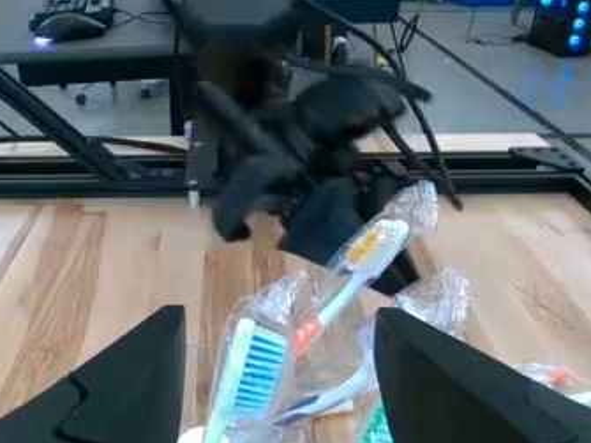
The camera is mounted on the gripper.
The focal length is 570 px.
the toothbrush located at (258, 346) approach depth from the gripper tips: 1.9 in
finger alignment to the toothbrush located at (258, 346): 0.1 in left, then 1.3 in down
